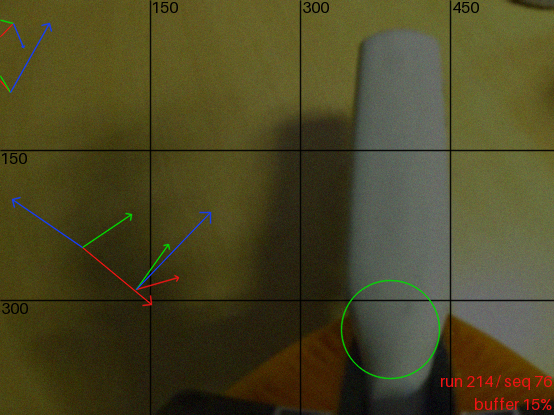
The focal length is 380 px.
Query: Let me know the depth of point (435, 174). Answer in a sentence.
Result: I'd estimate 10.8 cm.
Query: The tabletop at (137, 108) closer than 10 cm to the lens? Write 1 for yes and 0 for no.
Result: 0
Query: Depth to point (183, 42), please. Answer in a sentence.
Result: I'd say 21.1 cm.
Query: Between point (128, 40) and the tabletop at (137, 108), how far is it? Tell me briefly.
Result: Looks like 6.5 cm.
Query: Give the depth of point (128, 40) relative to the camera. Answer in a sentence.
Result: I'd say 21.7 cm.
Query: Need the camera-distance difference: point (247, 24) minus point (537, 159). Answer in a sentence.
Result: The gap is 4.0 cm.
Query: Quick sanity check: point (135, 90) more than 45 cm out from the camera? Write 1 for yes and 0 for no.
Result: 0
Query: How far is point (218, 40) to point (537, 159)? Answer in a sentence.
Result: It comes to 21.0 cm.
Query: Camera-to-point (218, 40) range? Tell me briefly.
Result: Close to 20.9 cm.
